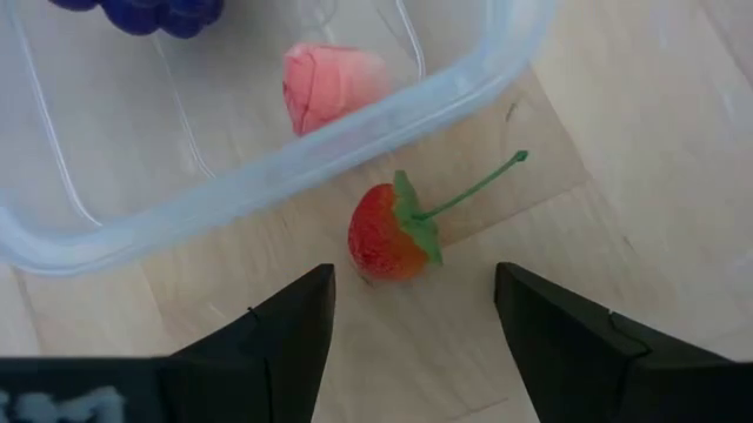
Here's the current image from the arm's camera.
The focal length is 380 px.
In the horizontal range covered by the green stem near (521, 154) and the small red fruit near (393, 233), is the small red fruit near (393, 233) at the left or right end? Answer: left
If the green stem near (521, 154) shifted slightly left in the frame, would the horizontal distance between the green stem near (521, 154) and the small red fruit near (393, 233) shrink? Answer: yes
Moving your eyes upward from the bottom of the picture, which do you hit first: the small red fruit near (393, 233) or the green stem near (521, 154)? Answer: the small red fruit
